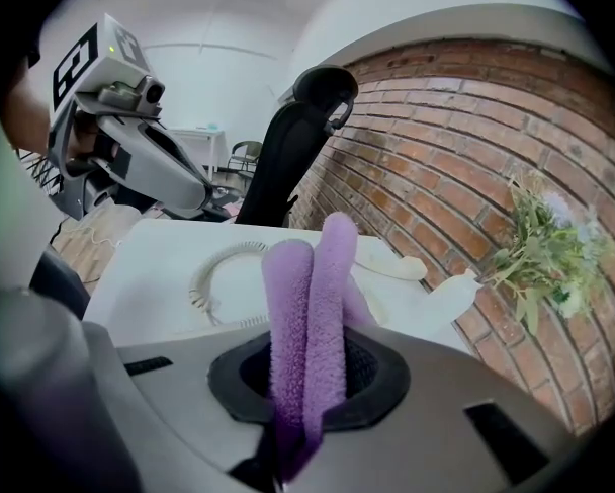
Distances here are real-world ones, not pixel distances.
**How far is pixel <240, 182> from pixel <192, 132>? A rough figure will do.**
1.07 m

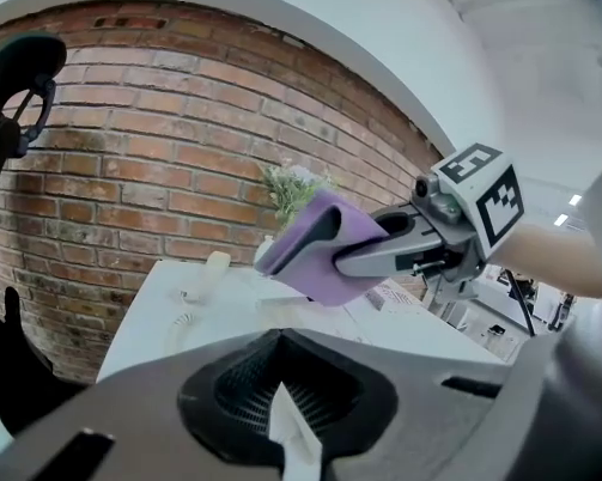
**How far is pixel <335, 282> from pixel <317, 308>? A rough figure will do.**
0.10 m

